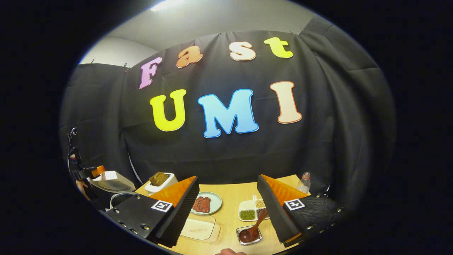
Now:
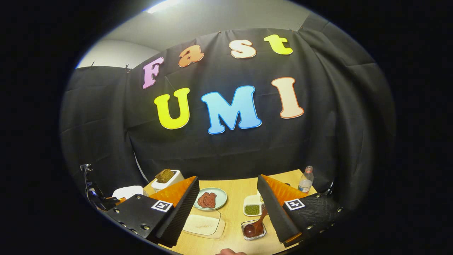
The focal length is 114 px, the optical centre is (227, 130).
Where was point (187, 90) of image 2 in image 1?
[183, 91]
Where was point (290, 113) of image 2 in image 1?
[288, 118]
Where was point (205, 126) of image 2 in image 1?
[201, 129]
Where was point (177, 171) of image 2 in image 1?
[171, 174]
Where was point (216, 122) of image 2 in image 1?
[212, 125]
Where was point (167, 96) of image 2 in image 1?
[163, 97]
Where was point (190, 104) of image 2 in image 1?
[186, 106]
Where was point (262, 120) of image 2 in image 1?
[259, 125]
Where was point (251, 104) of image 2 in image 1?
[248, 108]
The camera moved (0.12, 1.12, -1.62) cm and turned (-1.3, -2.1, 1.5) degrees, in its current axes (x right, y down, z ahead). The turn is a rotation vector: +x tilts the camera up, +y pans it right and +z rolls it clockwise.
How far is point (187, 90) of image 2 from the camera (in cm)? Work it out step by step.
Same point in image 1: (183, 91)
Lens distortion: too large to triangulate
Depth by eye ≈ 71.9 cm
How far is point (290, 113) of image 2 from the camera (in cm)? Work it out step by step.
Same point in image 1: (288, 118)
Lens distortion: too large to triangulate
Depth by eye ≈ 64.0 cm
